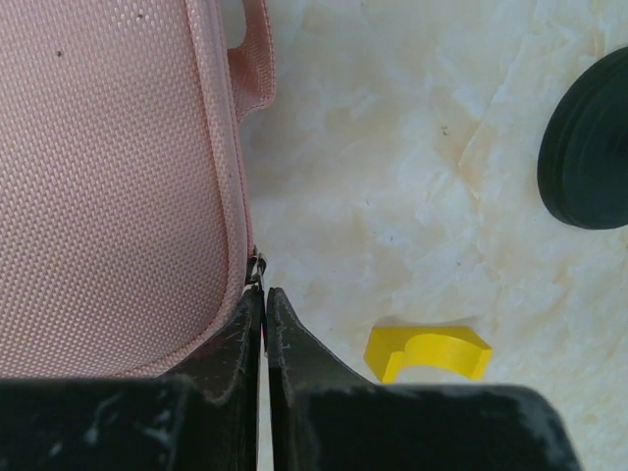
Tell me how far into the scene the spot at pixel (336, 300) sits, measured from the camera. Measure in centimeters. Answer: 25.5
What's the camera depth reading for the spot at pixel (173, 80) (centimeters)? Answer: 9.6
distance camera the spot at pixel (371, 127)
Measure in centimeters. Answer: 21.9
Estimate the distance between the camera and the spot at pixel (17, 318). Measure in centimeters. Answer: 9.8
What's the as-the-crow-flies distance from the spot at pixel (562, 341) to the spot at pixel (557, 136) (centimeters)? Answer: 17.5
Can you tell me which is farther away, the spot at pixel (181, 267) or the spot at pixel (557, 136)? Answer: spot at pixel (557, 136)
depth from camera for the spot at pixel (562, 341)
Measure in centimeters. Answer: 34.4
